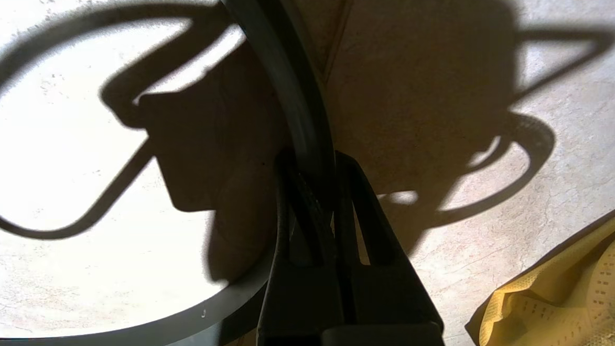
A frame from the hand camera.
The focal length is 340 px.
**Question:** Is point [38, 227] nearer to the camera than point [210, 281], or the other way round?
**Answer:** point [38, 227]

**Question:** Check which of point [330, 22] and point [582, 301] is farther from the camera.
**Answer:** point [582, 301]

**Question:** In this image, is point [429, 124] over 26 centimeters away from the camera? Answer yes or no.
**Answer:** no

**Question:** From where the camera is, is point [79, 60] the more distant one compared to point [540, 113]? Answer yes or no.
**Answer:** no

